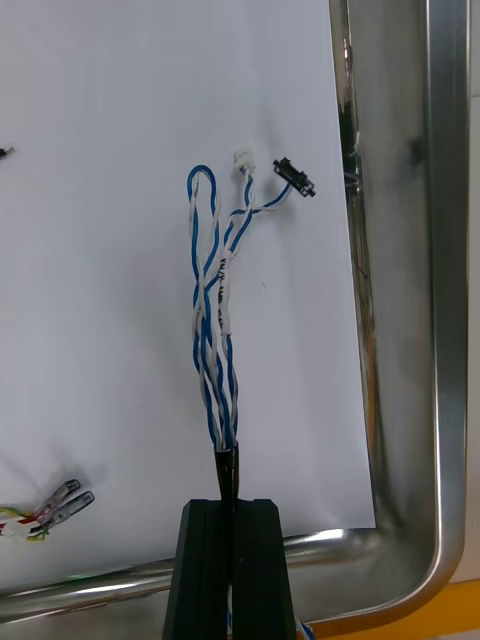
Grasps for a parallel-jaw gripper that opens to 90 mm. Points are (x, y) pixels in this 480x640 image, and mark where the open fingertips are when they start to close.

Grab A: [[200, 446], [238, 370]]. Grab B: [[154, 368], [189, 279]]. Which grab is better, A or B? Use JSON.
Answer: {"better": "A", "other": "misses"}

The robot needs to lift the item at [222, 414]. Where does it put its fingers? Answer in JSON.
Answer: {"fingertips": [[176, 402], [257, 401]]}

